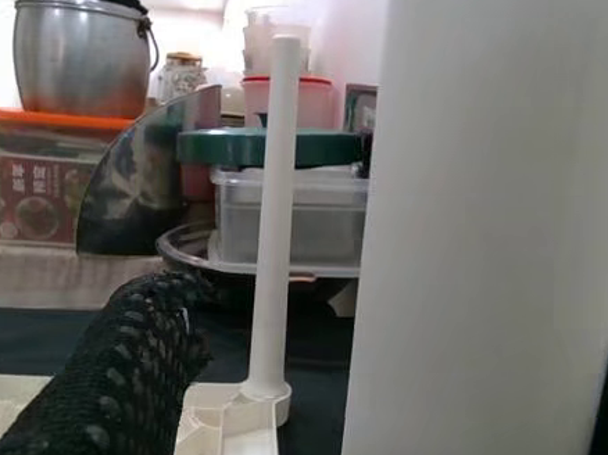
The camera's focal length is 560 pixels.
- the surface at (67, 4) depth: 106.1 centimeters
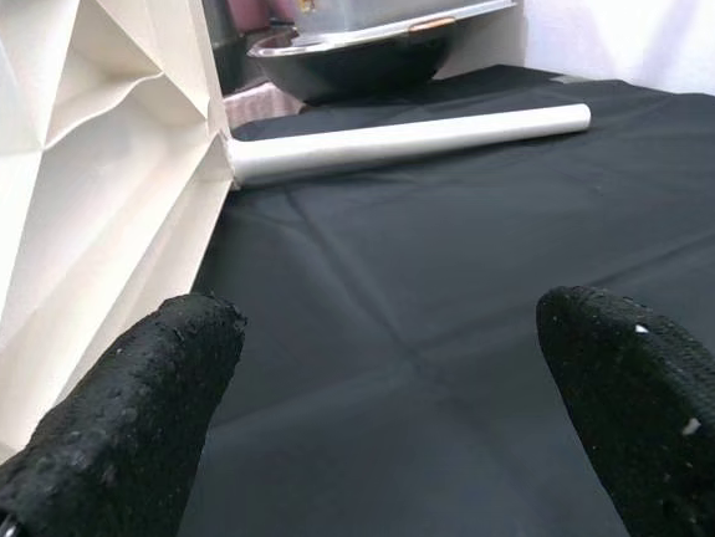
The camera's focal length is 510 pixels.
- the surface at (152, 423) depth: 6.5 centimeters
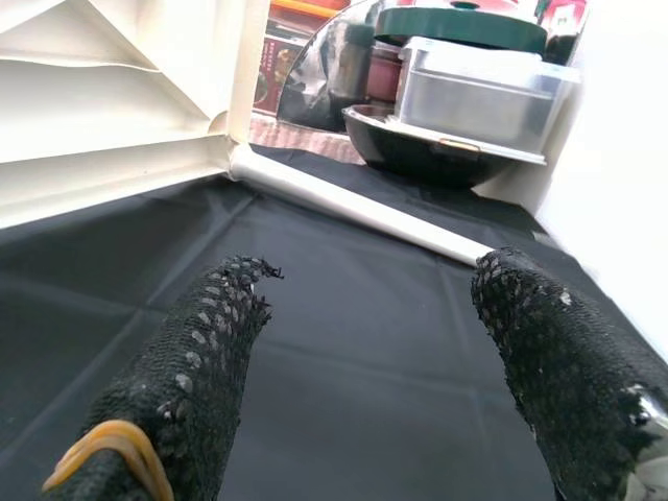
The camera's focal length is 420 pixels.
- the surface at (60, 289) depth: 30.6 centimeters
